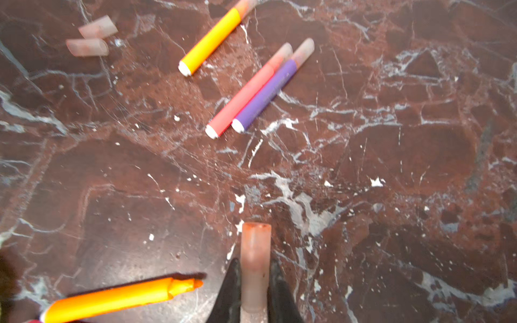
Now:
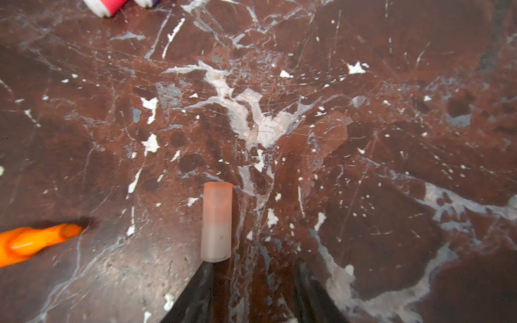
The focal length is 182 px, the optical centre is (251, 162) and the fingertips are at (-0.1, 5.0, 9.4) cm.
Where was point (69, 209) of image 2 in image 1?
[191, 266]
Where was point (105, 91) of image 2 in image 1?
[213, 188]
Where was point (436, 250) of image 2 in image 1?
[428, 322]
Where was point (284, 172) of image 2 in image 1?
[326, 254]
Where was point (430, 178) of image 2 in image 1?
[426, 268]
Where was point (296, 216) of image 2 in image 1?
[333, 287]
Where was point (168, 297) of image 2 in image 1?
out of view
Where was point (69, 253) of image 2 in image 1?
[191, 296]
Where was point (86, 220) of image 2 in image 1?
[201, 275]
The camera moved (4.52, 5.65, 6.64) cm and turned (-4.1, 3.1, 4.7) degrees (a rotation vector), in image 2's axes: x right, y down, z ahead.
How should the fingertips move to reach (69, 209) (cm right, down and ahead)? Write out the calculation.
In image 1: (191, 266)
Lens distortion: small
Without the rotation = (191, 266) rotated by (4.1, -3.1, -4.7) degrees = (191, 256)
Parallax in x = 191 - 69 = 122 px
Pixels from centre = 191 - 251 = -60 px
Depth = (focal length * move right - pixels from centre * move ahead) / parallax = (182 * 4.52 - (-60) * 6.64) / 122 = (822.64 - (-398.4)) / 122 = 1221.04 / 122 = 10.0 cm
Right of the camera: about -10.0 cm
Down from the camera: about 2.4 cm
Offset = (right, down, depth) - fingertips = (-10.0, 2.4, 10.0) - (-0.1, 5.0, 9.4) = (-9.9, -2.6, 0.6) cm
Would the fingertips close on that exact spot? no
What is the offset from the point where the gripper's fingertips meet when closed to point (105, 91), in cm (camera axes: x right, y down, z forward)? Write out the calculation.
In image 1: (213, 188)
Lens distortion: small
Without the rotation = (213, 188) rotated by (4.1, -3.1, -4.7) degrees = (205, 179)
Parallax in x = 205 - 105 = 100 px
Pixels from centre = 205 - 251 = -46 px
Depth = (focal length * move right - pixels from centre * move ahead) / parallax = (182 * 4.52 - (-46) * 6.64) / 100 = (822.64 - (-305.44)) / 100 = 1128.08 / 100 = 11.3 cm
Right of the camera: about -9.1 cm
Down from the camera: about -4.1 cm
Offset = (right, down, depth) - fingertips = (-9.1, -4.1, 11.3) - (-0.1, 5.0, 9.4) = (-9.0, -9.1, 1.9) cm
Would the fingertips close on that exact spot? no
